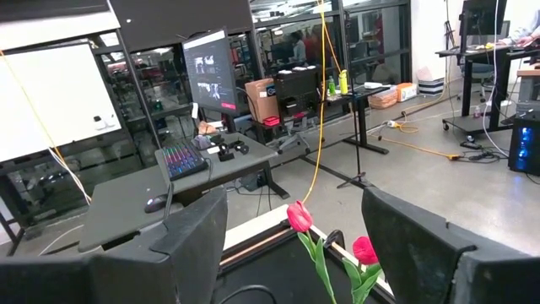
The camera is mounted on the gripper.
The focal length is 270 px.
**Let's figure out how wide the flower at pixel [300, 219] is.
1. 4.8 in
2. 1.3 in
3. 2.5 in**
2. 1.3 in

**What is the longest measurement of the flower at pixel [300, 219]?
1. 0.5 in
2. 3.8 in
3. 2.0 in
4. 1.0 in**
3. 2.0 in

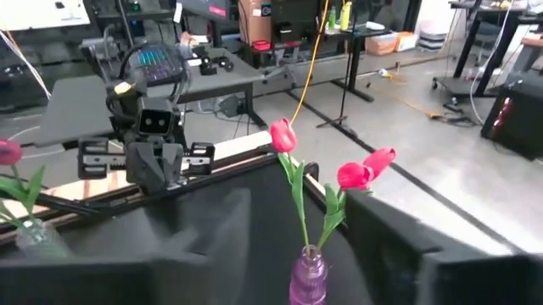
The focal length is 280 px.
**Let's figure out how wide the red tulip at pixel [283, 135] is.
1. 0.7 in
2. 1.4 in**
2. 1.4 in

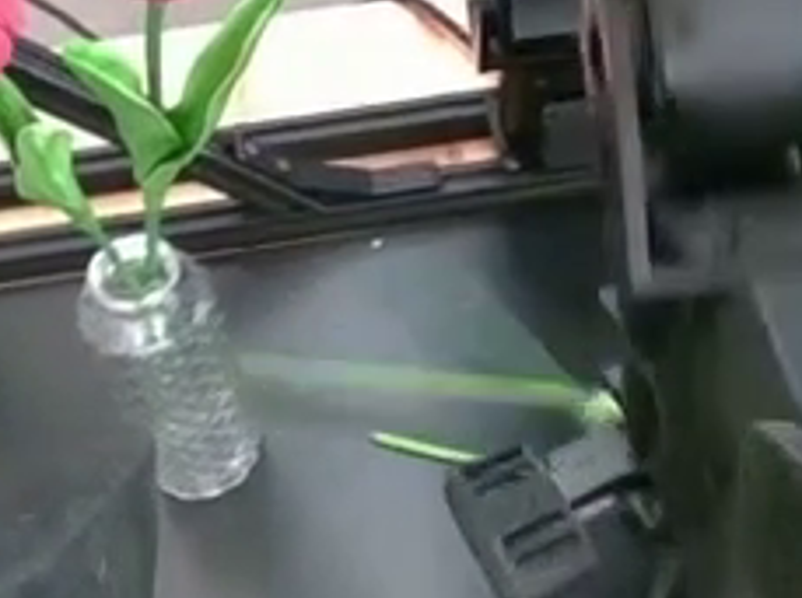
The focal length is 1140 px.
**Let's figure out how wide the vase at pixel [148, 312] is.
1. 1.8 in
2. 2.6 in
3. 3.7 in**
1. 1.8 in

